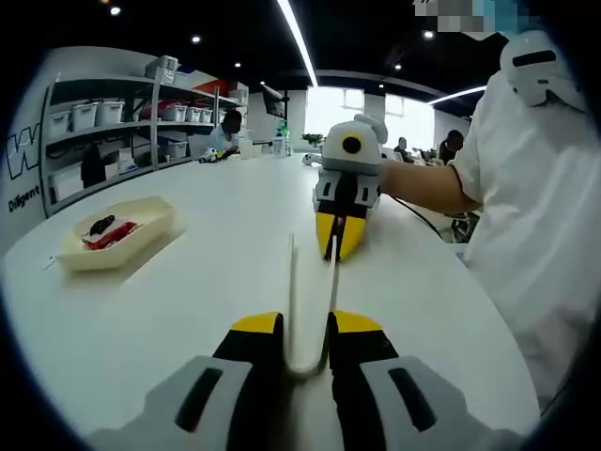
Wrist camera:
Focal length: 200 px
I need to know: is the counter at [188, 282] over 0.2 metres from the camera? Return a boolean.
false
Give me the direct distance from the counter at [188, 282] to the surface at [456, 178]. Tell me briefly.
The distance is about 0.434 metres.
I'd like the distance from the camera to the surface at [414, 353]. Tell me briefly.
Maybe 0.091 metres.
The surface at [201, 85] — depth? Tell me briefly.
About 2.839 metres.
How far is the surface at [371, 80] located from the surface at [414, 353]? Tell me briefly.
Close to 5.843 metres.
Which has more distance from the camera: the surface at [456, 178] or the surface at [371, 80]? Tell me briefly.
The more distant is the surface at [371, 80].
